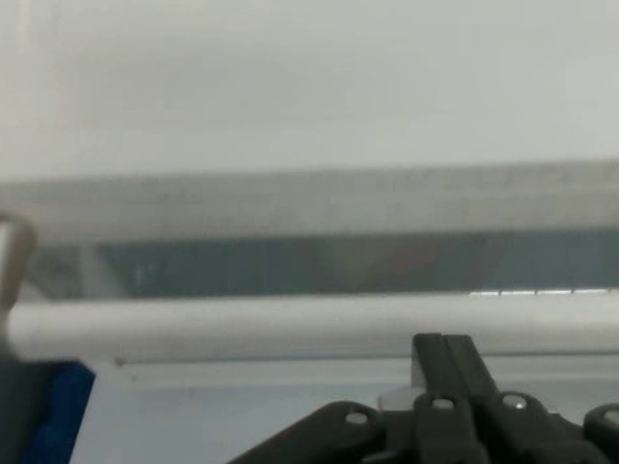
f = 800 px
Can you tell if the spot at 401,146 is more than 19 cm away from the camera? Yes or no?
Yes

Can you tell if the spot at 50,221 is more than 50 cm away from the camera? Yes or no?
No

Can you tell if the spot at 549,209 is more than 70 cm away from the camera? Yes or no?
No

Can you tell if the spot at 87,201 is more than 17 cm away from the camera? Yes or no?
Yes

Can you tell if the spot at 119,72 is more than 62 cm away from the camera? Yes or no?
No

